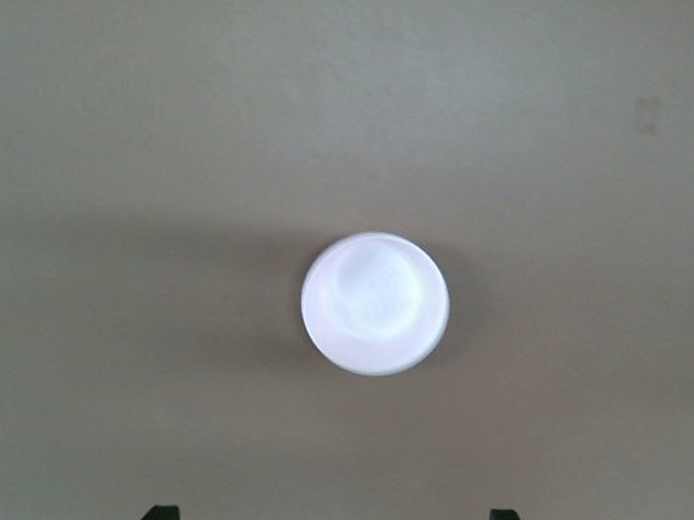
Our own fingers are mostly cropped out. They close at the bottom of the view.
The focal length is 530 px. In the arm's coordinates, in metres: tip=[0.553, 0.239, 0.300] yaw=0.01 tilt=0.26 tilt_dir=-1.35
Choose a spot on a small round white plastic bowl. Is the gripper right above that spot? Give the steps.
Small round white plastic bowl: at (376, 300)
Going straight down, the gripper lands at: (337, 273)
Offset right in the image ≈ 0.034 m
Offset up in the image ≈ -0.027 m
Image right, in the arm's axes = (cos(yaw), sin(yaw)) = (cos(0.01), sin(0.01)) = (1.000, 0.010)
Image up, in the arm's axes = (-sin(yaw), cos(yaw)) = (-0.010, 1.000)
Move = offset right × image right + offset up × image up = 0.034 × (1.000, 0.010) + (-0.027) × (-0.010, 1.000) = (0.034, -0.027) m
New position = tip + move = (0.553, 0.239) + (0.034, -0.027) = (0.587, 0.212) m
Distance to move = √(0.034² + (-0.027)²) = 0.043 m
Lined up (within 0.02 m)? 0.043 ≥ 0.02, so no
